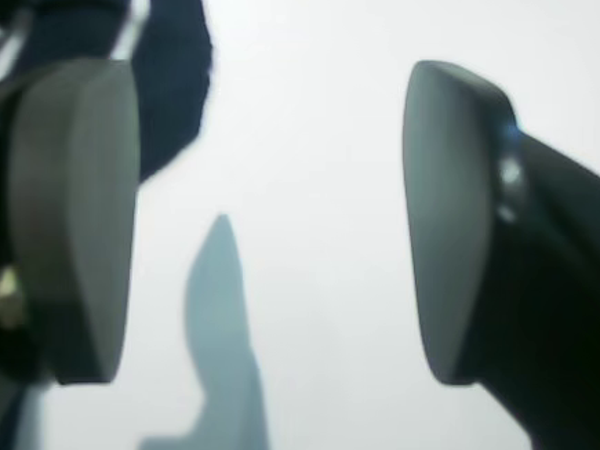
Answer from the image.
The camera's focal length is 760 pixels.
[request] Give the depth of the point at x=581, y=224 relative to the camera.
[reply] Roughly 7.3 centimetres.
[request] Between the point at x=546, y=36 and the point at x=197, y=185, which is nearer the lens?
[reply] the point at x=197, y=185
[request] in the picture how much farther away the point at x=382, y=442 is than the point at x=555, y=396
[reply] Roughly 15.0 centimetres farther from the camera.
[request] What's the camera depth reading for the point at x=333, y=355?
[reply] Close to 22.1 centimetres.
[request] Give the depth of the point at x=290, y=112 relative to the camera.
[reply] 21.2 centimetres from the camera.
